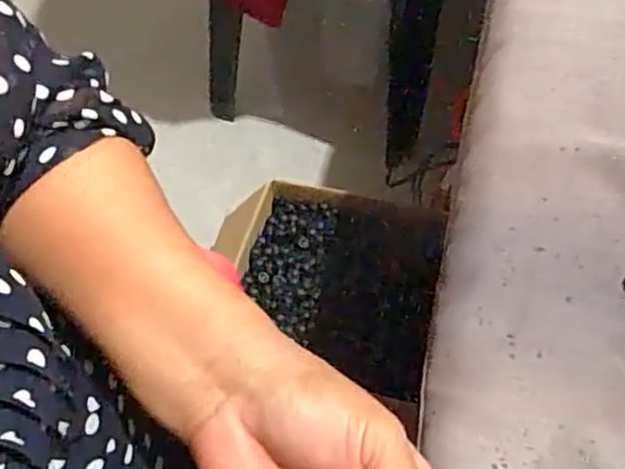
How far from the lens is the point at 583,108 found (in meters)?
0.432

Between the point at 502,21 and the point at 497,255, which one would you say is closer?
the point at 497,255

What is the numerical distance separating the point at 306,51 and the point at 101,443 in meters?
0.824

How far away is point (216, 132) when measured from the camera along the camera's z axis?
3.855ft

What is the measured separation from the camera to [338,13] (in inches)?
37.57

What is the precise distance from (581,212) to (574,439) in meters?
0.131

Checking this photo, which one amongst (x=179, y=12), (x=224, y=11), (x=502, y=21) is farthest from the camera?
(x=179, y=12)

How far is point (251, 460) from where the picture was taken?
0.257 metres

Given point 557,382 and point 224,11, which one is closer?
point 557,382

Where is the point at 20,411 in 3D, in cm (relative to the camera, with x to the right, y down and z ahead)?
(-9.4, 5.7, 21.7)

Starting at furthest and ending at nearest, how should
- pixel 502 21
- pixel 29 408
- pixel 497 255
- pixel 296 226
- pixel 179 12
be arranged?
pixel 179 12, pixel 296 226, pixel 502 21, pixel 497 255, pixel 29 408

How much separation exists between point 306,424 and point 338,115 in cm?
87.4

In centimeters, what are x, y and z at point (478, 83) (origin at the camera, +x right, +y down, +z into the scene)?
(10.8, -9.8, 45.5)

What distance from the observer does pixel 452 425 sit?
32.5 cm

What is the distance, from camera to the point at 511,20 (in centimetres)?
47.5

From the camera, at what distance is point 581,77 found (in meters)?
0.447

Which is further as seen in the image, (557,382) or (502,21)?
(502,21)

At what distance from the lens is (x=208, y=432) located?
0.852ft

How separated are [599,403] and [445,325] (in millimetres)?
81

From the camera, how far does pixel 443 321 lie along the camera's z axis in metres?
0.360

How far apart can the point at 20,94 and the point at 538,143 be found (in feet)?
0.932

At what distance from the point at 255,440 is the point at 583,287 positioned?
0.666 feet

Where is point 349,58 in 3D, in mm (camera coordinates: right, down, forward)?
(53, -254, 1006)
